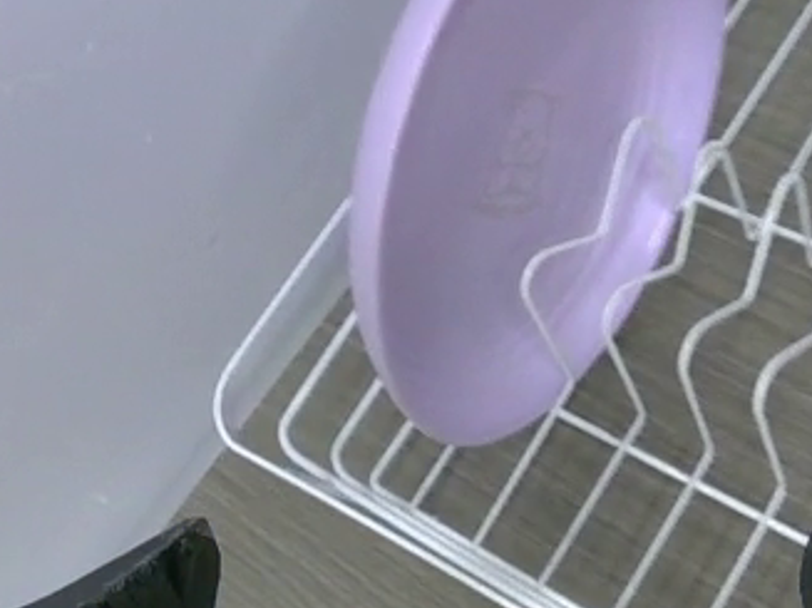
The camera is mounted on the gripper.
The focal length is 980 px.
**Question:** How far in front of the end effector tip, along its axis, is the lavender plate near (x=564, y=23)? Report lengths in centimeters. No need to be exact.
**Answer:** Something like 22 cm.

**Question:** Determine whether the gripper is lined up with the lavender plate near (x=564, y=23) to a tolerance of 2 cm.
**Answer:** no

